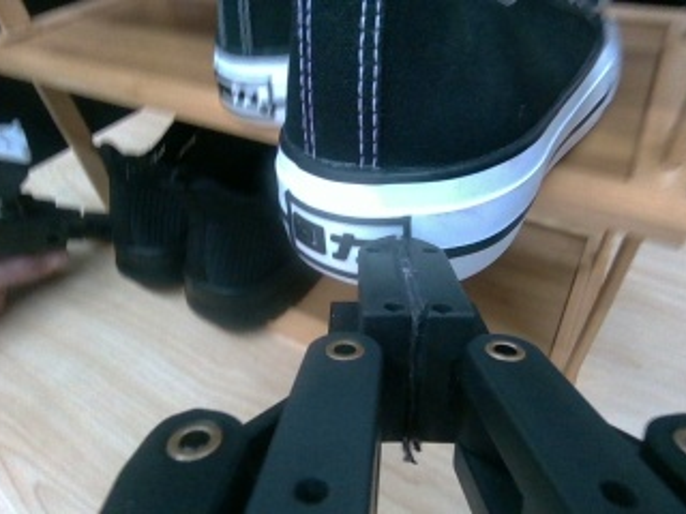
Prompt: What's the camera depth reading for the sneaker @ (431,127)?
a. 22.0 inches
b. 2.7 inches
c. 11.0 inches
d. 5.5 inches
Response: d.

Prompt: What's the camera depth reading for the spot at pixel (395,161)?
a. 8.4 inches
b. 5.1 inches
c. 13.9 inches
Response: b.

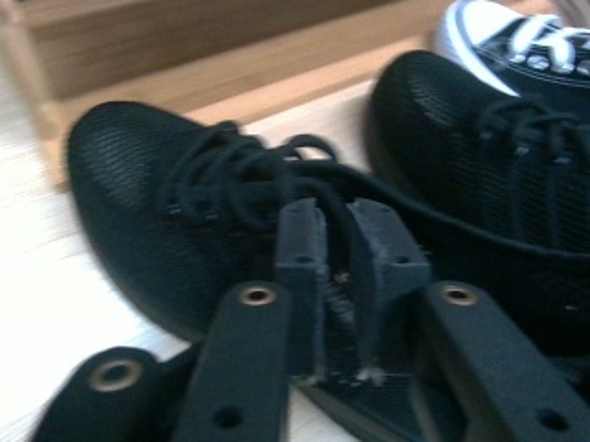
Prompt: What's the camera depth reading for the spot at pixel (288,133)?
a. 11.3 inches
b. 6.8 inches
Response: a.

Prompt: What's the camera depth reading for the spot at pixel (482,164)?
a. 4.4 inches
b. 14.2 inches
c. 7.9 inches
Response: c.

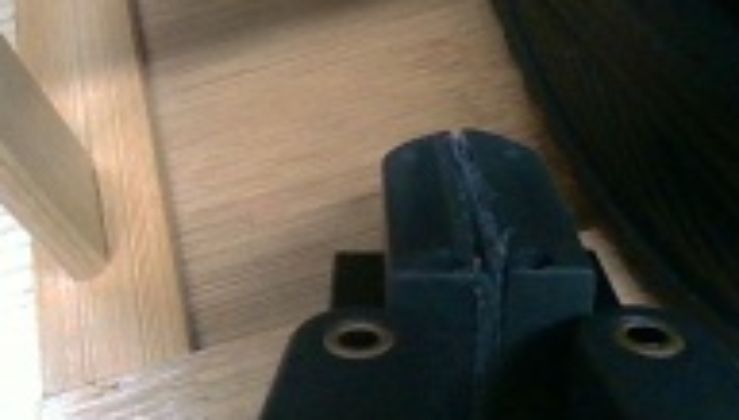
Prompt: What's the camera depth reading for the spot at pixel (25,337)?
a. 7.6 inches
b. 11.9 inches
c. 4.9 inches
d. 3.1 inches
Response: c.

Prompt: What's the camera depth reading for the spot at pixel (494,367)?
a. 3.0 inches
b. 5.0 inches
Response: a.

